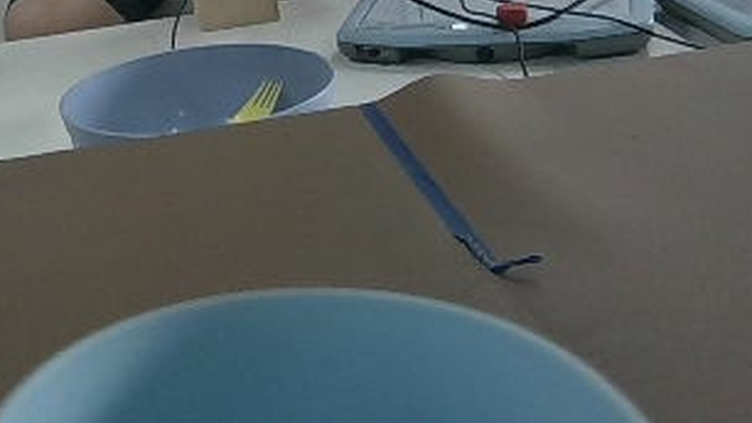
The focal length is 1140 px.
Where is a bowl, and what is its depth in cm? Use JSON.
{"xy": [173, 92], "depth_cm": 88.1}
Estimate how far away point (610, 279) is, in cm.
47.9
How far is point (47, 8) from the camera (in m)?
1.410
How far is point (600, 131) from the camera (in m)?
0.625
